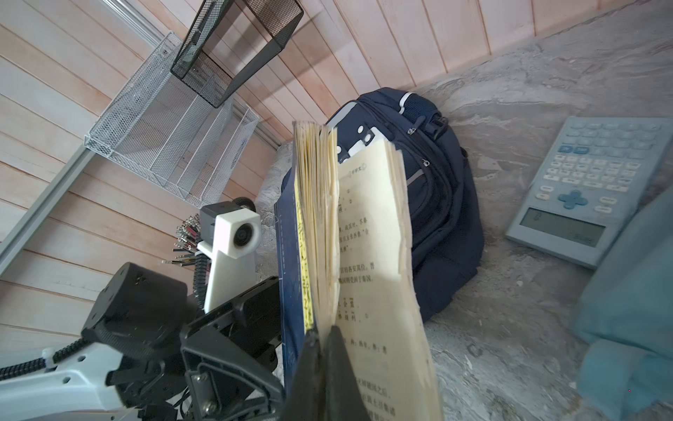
Operator: Find which of the grey calculator seen at (596, 190) and point (284, 320) lies farther from the camera.
Robot: The grey calculator seen at (596, 190).
Operator: Distance from the student bag seen at (440, 218) to the grey calculator seen at (596, 190) in meters?
Robot: 0.147 meters.
Operator: Is it the case that point (135, 323) lies farther from the camera than point (485, 362)? Return a boolean.
Robot: False
Operator: Does the student bag seen at (440, 218) lie beyond 0.4 meters of the camera? Return a boolean.
Robot: False
Operator: Give me the range from the camera to point (419, 37). In meters, please.
Robot: 0.478 meters.
